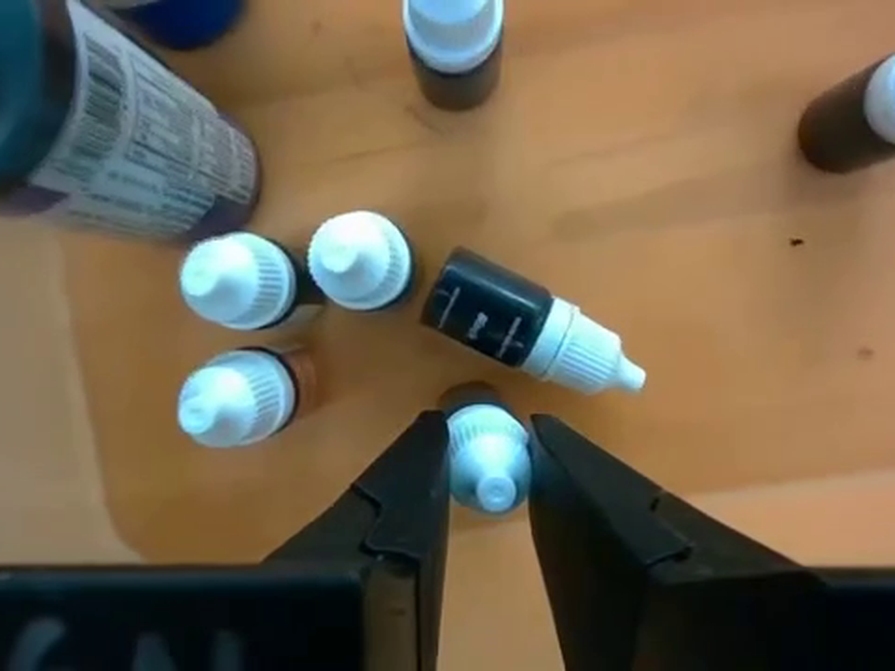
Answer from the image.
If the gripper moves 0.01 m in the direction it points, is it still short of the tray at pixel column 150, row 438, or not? Yes
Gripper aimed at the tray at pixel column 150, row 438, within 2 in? No
